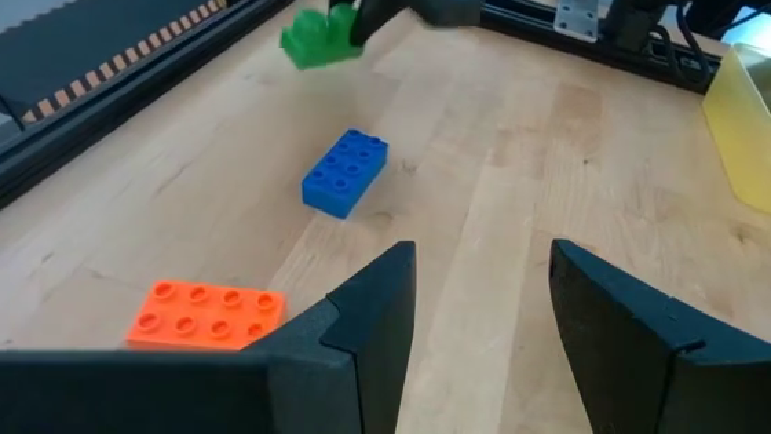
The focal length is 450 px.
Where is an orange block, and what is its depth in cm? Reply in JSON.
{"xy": [204, 316], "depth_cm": 21.1}
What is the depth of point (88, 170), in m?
0.280
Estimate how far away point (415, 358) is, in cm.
23.4
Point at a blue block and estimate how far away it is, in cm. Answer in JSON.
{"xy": [344, 171], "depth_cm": 29.2}
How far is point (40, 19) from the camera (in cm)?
173.9
